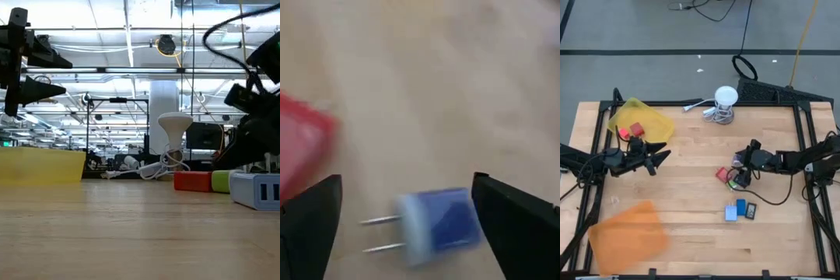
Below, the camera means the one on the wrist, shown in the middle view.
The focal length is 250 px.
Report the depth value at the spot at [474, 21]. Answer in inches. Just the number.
10.2
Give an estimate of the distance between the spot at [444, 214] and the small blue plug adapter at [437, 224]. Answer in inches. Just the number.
0.2
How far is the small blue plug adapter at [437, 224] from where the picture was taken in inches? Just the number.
4.4
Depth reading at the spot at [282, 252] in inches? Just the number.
2.1
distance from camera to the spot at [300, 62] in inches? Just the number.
6.9
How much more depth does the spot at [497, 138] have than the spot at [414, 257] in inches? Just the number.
2.7
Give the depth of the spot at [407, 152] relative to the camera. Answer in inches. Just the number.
6.2
